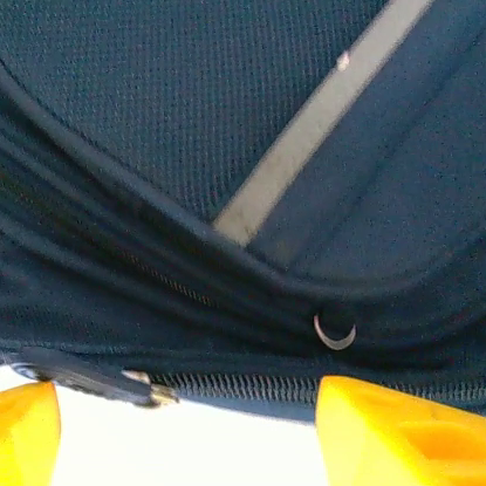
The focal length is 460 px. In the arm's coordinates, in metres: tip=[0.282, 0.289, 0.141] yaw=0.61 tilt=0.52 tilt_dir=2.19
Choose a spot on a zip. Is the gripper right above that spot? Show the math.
Zip: pixel (217, 383)
Where the gripper would land: (189, 371)
Gap right in the image ≈ 0.008 m
Gap up in the image ≈ -0.003 m
Image right, in the arm's axes = (cos(yaw), sin(yaw)) = (cos(0.61), sin(0.61)) = (0.820, 0.573)
Image up, in the arm's axes = (-sin(yaw), cos(yaw)) = (-0.573, 0.820)
Move = gap right × image right + gap up × image up = 0.008 × (0.820, 0.573) + (-0.003) × (-0.573, 0.820) = (0.008, 0.002) m
Goal = tip + move = (0.282, 0.289) + (0.008, 0.002) = (0.290, 0.291) m
Length of the move = √(0.008² + 0.002²) = 0.008 m
Lined up (within 0.02 m)? 0.008 < 0.02, so yes
